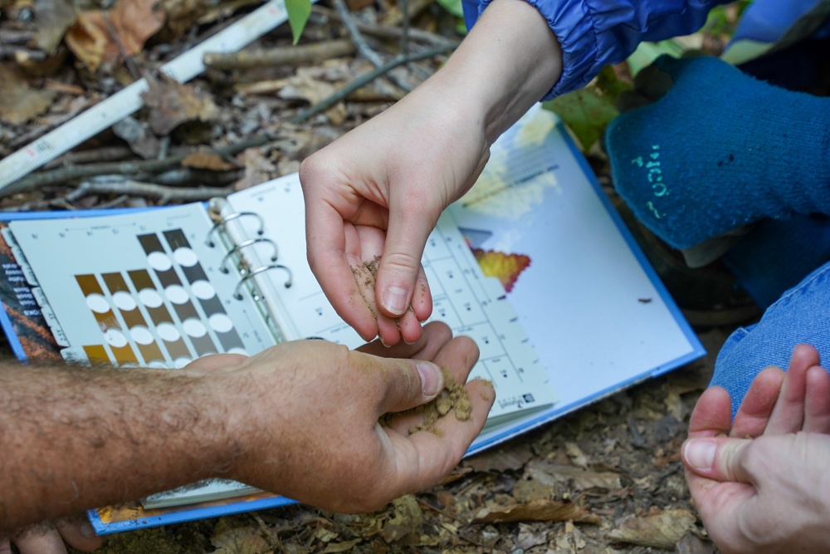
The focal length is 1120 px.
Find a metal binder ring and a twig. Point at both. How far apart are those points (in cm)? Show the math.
Metal binder ring: at (260, 271), depth ≈ 64.6 cm
Twig: at (145, 190), depth ≈ 75.8 cm
Gap in the image plane ≈ 10.8 cm
Depth gap = 75.8 - 64.6 = 11.2 cm
Straight-line distance = √(gap in the image plane² + depth gap²) = √(10.8² + 11.2²) = 15.6 cm
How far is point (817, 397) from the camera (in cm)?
52.0
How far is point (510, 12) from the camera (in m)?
0.631
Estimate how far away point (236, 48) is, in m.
0.875
